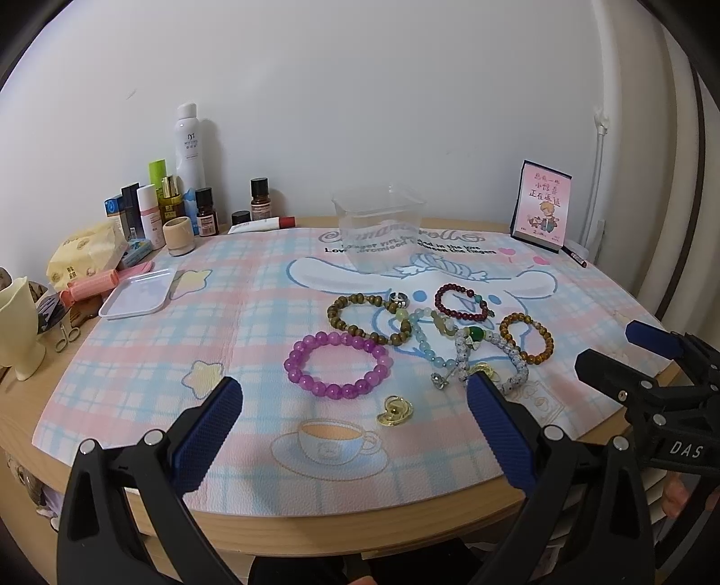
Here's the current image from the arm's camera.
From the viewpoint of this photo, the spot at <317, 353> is 204 millimeters away.
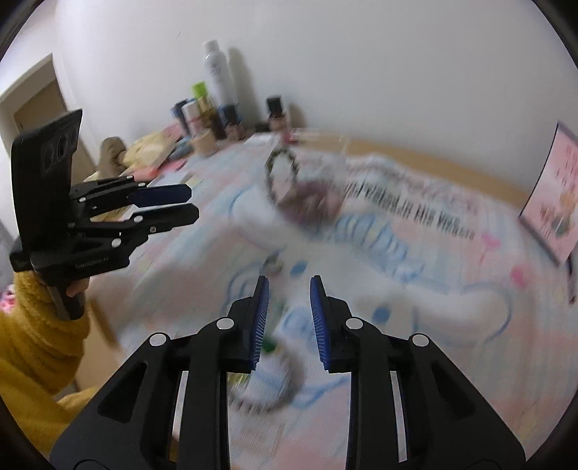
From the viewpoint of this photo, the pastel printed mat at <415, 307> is 160 millimeters away.
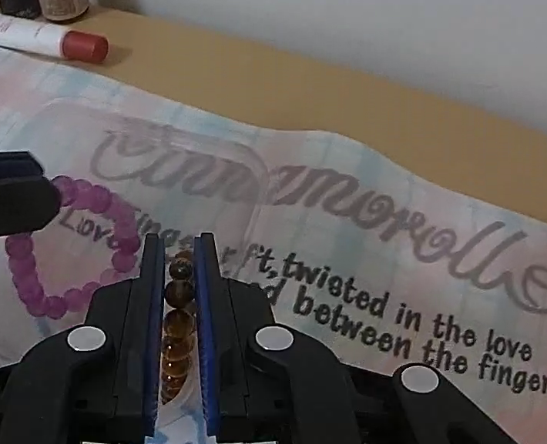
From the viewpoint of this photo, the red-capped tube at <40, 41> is 264 millimeters away.
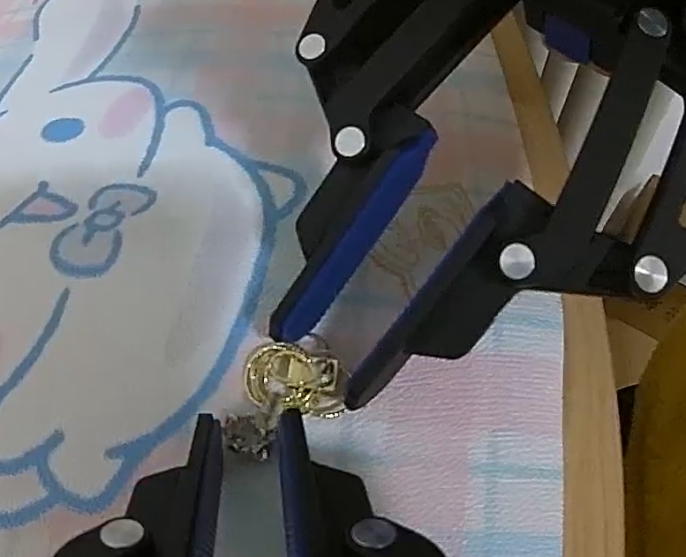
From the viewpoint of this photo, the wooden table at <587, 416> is 137 millimeters away.
